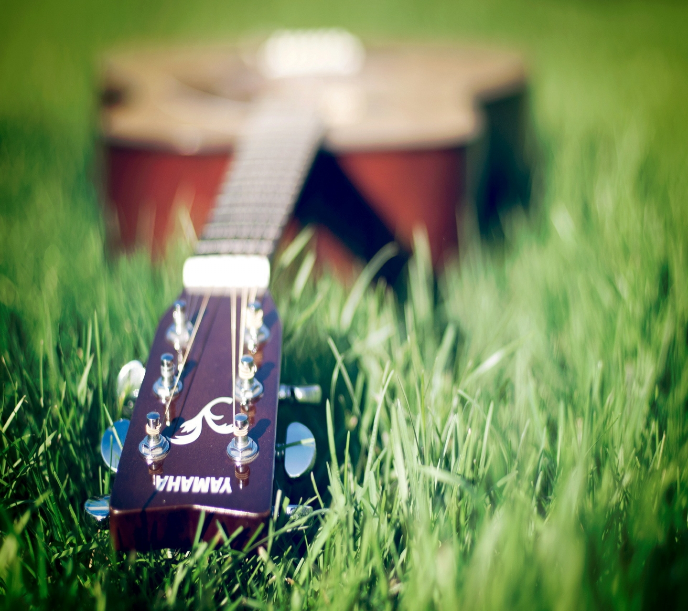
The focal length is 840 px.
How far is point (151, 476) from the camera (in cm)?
36.3
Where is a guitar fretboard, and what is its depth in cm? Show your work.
Position in the image: (262, 179)
Endpoints: (226, 254), (299, 105)
Apparent span = √((299 − 226)² + (254 − 105)²) = 166 px
Actual span ≈ 10.9 cm
Distance from the camera = focal length × actual span / apparent span = 840 × 10.9 / 166 = 55.2 cm
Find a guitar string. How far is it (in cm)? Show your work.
Position in the image: (186, 354)
Endpoints: (165, 423), (208, 293)
Apparent span = √((208 − 165)² + (423 − 293)²) = 137 px
Actual span ≈ 7.2 cm
Distance from the camera = focal length × actual span / apparent span = 840 × 7.2 / 137 = 44.1 cm
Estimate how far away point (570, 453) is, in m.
0.37
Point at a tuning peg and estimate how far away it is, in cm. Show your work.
Position in the image: (297, 450)
Endpoints: (295, 478), (298, 422)
Apparent span = √((298 − 295)² + (478 − 422)²) = 56 px
Actual span ≈ 2.6 cm
Distance from the camera = focal length × actual span / apparent span = 840 × 2.6 / 56 = 39.0 cm
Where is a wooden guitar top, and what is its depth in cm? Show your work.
Position in the image: (344, 103)
Endpoints: (110, 100), (523, 86)
Apparent span = √((523 − 110)² + (100 − 86)²) = 413 px
Actual span ≈ 36.4 cm
Distance from the camera = focal length × actual span / apparent span = 840 × 36.4 / 413 = 74.0 cm
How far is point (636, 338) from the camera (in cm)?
46.9
